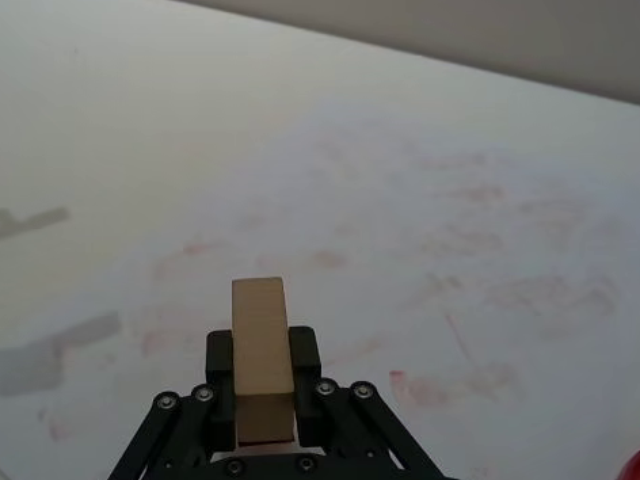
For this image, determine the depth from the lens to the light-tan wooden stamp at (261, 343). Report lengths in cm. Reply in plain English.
About 16.8 cm from the camera.
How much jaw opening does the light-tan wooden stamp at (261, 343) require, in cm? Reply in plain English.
Somewhere near 1.7 cm.
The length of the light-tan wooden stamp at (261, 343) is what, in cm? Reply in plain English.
It measures roughly 5.3 cm.
